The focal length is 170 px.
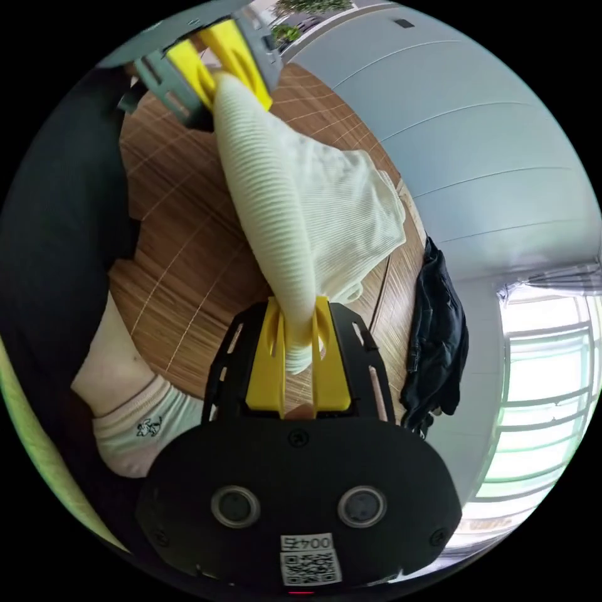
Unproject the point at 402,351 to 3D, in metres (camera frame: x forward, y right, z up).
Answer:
(0.591, 0.381, -0.173)

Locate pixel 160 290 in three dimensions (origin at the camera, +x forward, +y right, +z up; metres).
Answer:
(0.181, -0.183, 0.020)

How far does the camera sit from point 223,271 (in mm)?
231

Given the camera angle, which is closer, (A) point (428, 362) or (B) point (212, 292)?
(B) point (212, 292)

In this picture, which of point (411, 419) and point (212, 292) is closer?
point (212, 292)

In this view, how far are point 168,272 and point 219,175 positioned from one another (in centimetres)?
16.9

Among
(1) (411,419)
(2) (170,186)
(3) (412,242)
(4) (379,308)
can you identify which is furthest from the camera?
(3) (412,242)

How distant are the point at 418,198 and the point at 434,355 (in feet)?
4.810

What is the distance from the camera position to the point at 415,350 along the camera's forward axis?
1.950ft

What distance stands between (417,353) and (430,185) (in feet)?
4.876

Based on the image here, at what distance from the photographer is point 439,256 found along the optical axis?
0.881m

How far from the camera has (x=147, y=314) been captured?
0.169 meters

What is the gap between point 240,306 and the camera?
0.244m

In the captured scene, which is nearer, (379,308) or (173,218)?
(173,218)

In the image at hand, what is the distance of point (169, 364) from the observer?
0.184 metres

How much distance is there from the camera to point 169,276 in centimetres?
18.7

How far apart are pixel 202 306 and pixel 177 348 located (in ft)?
0.215

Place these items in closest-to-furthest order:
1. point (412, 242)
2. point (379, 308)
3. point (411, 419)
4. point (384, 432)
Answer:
point (384, 432) → point (379, 308) → point (411, 419) → point (412, 242)

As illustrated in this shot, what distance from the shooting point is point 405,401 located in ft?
1.849

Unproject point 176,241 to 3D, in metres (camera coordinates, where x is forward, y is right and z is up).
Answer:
(0.191, -0.171, 0.086)

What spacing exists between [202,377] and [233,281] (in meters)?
0.143

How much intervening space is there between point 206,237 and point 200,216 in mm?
34

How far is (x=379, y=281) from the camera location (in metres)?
0.479
